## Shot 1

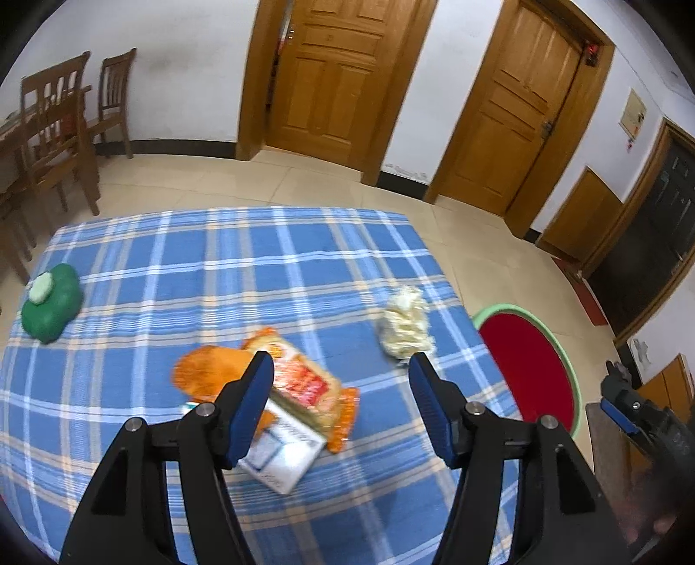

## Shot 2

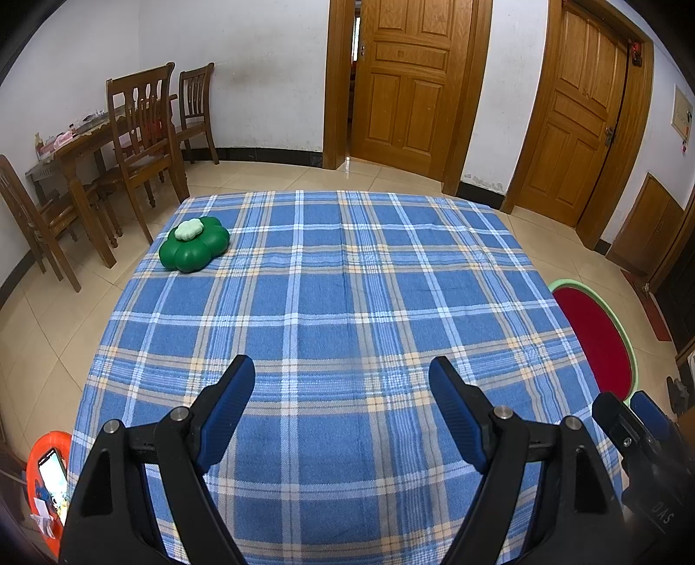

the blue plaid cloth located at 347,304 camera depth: 263mm
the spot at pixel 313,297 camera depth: 266mm
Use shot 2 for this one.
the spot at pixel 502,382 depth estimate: 204mm
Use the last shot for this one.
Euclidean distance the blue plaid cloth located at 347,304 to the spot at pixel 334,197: 219mm
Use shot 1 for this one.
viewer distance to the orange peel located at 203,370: 144mm
